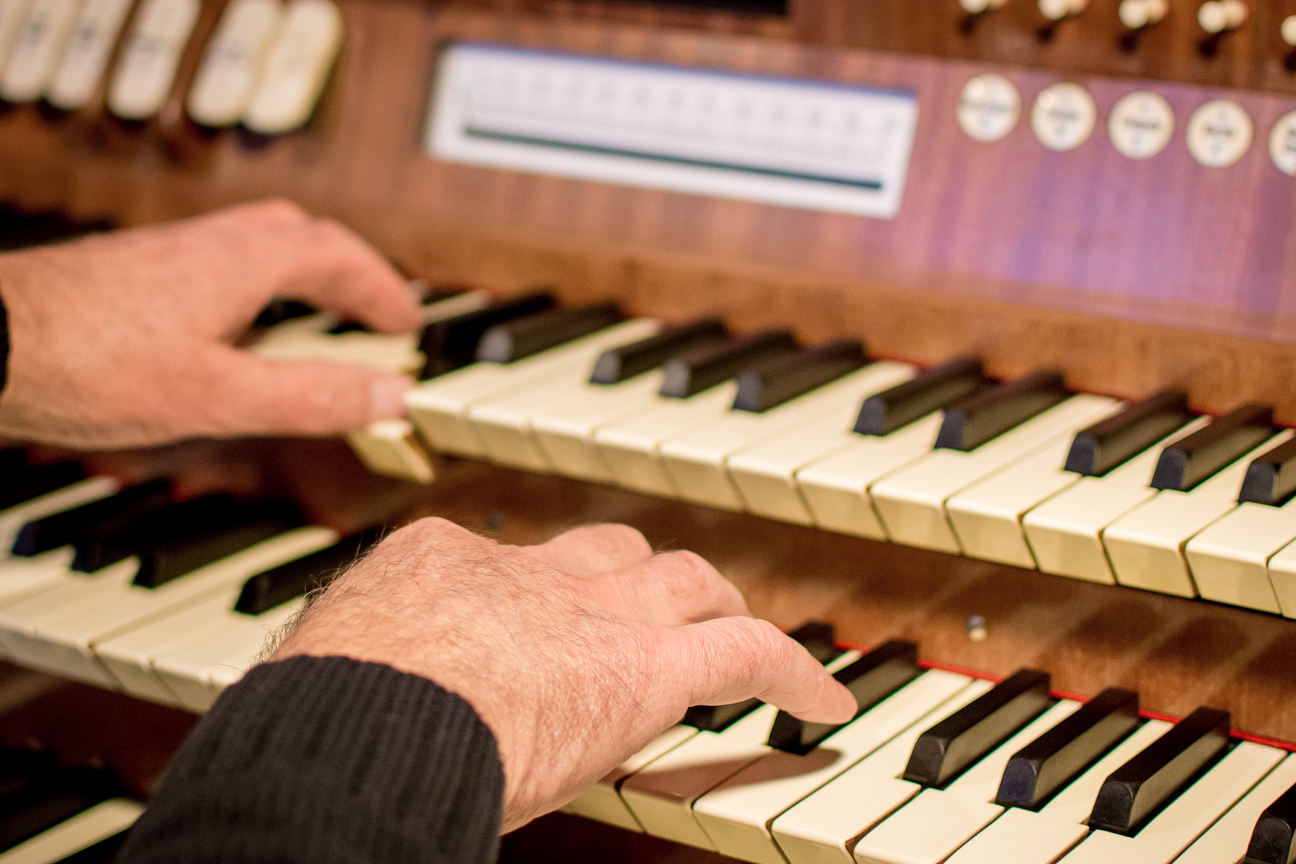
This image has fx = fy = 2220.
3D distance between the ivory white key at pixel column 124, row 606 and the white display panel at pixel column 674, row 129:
23 cm
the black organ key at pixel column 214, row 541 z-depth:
70 cm
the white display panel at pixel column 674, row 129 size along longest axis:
15 cm
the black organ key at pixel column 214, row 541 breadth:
1 cm
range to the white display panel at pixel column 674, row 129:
71 cm
